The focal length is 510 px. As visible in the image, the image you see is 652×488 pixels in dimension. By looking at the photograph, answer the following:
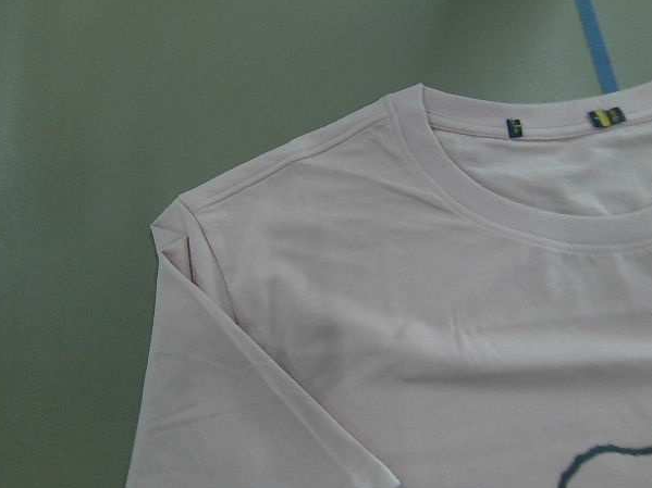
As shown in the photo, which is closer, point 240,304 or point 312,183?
point 240,304

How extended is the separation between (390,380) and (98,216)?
18.3cm

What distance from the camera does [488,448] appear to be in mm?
235

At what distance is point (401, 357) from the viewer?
0.25m

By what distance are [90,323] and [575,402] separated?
0.24 meters

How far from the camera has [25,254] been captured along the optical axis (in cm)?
27.8

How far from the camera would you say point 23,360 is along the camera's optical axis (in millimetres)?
259

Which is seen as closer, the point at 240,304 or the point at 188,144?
the point at 240,304

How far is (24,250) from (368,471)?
0.713 feet

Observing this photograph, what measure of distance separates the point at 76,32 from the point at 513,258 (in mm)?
305

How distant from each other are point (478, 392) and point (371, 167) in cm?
13.0

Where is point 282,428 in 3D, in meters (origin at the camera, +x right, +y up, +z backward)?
(-0.021, -0.088, -0.241)

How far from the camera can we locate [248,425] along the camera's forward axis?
24.2 cm

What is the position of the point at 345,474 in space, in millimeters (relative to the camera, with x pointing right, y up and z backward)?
(9, -106, -234)

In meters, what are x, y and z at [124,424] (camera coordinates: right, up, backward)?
(-0.098, -0.088, -0.246)

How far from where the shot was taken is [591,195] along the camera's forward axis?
0.27 meters

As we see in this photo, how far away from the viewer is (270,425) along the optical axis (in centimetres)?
24.2

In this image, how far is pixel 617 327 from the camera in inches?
9.83

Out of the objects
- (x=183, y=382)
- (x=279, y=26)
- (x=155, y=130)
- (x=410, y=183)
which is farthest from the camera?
(x=279, y=26)

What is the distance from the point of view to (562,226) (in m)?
0.27

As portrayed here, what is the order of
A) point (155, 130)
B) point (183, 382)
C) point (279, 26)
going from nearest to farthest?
point (183, 382)
point (155, 130)
point (279, 26)

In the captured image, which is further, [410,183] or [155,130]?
[155,130]

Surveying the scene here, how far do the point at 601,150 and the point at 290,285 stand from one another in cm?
18.7
